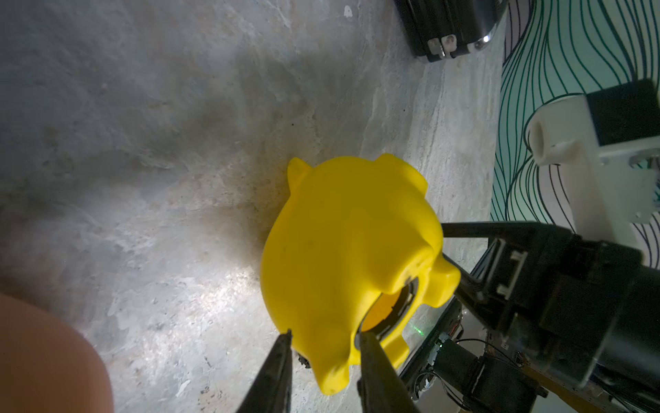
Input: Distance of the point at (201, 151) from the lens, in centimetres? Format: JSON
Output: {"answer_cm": 13.5}
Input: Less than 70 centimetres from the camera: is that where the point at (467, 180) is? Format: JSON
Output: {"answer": true}
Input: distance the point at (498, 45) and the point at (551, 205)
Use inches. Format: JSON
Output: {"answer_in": 12.7}
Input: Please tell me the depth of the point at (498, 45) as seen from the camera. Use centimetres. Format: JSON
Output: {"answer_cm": 34.2}
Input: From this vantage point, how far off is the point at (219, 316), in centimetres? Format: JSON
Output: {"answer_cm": 16.4}
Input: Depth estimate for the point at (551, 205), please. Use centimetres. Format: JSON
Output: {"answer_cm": 46.7}
